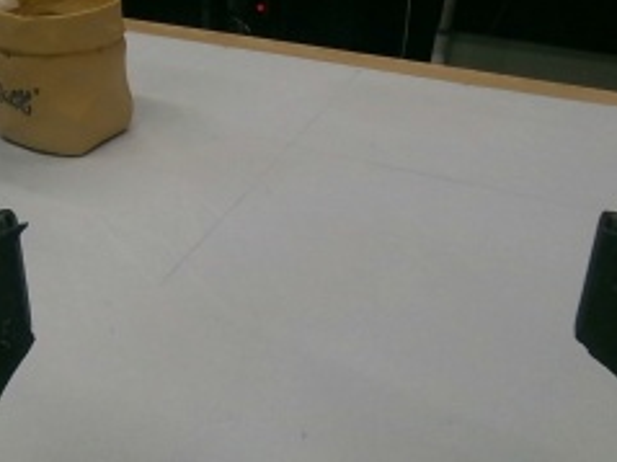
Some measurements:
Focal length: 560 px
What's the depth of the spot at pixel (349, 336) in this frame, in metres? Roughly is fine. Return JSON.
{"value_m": 0.21}
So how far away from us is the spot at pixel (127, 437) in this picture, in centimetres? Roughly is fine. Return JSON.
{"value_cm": 17}
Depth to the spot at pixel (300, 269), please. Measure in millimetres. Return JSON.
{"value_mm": 237}
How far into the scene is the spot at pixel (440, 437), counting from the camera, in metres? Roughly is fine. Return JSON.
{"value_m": 0.18}
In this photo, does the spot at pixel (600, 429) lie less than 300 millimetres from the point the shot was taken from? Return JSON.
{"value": true}
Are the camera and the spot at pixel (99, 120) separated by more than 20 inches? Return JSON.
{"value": false}
